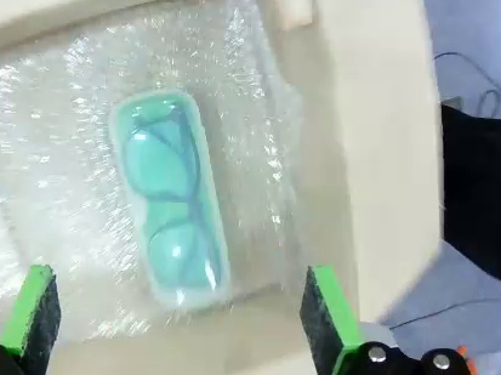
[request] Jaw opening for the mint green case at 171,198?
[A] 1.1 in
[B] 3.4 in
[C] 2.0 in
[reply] [C]
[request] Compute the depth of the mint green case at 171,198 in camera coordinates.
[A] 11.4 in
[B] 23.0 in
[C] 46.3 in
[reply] [A]
